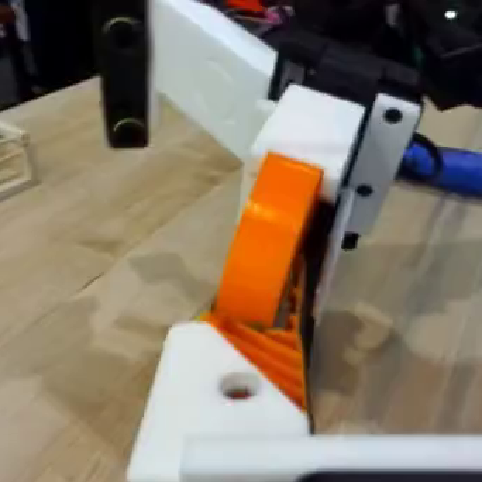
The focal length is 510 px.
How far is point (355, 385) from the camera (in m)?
0.353
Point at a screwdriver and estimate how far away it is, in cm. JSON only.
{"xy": [474, 175], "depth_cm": 55.2}
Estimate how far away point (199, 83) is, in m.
0.265
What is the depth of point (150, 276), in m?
0.420
